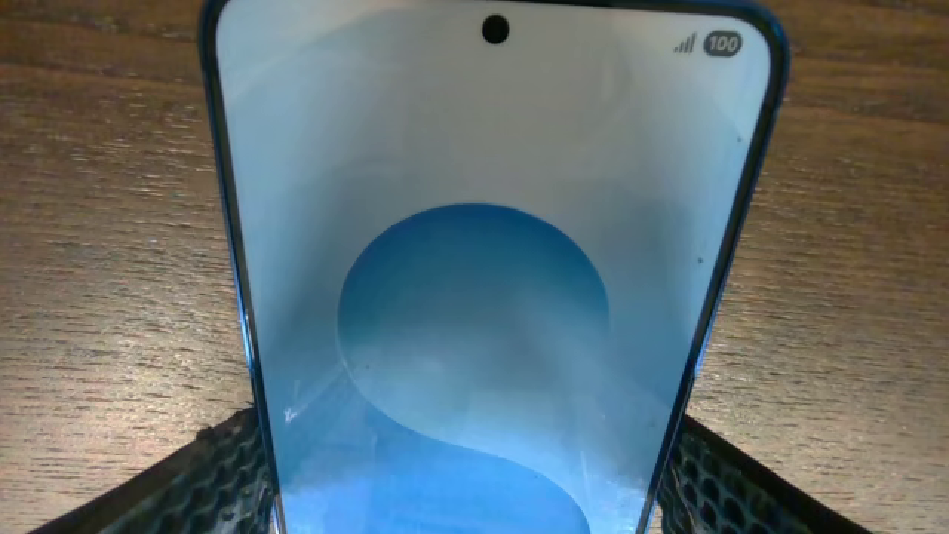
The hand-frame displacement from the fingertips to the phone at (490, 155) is 0.3 cm to the right, 5.7 cm up and 0.5 cm back.
